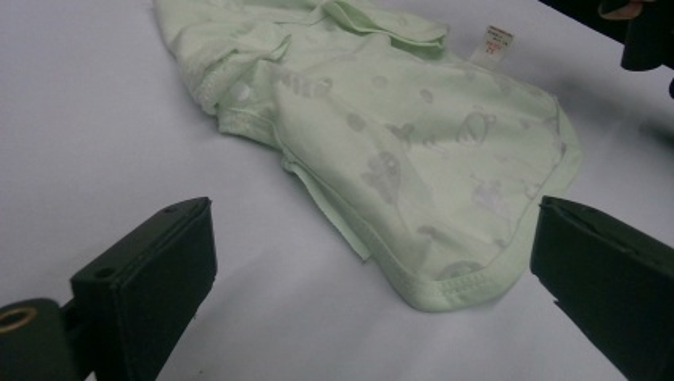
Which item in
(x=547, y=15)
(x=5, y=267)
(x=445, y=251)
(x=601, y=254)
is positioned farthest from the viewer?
(x=547, y=15)

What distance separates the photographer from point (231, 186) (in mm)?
141

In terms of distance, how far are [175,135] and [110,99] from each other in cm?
3.6

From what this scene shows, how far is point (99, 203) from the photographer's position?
0.400ft

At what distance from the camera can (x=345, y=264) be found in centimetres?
13.2

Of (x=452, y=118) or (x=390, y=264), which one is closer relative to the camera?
(x=390, y=264)

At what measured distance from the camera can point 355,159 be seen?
0.449ft

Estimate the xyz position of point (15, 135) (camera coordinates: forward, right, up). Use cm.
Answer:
(13.1, -12.3, 2.1)

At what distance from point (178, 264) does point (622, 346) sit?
89mm

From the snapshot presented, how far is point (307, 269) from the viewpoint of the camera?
12.6 centimetres

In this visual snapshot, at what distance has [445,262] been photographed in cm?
13.6

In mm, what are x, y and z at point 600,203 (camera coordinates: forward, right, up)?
(197, 151, -8)

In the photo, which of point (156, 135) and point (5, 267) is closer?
point (5, 267)

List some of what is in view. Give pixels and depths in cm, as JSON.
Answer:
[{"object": "hem", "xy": [445, 286], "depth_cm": 13.3}, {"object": "white label", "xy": [495, 42], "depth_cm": 24.2}]

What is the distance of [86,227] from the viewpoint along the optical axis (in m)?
0.115

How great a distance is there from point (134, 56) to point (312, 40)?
3.98 inches

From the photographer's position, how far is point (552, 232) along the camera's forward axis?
0.083 m

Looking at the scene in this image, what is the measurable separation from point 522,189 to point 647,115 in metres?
0.213
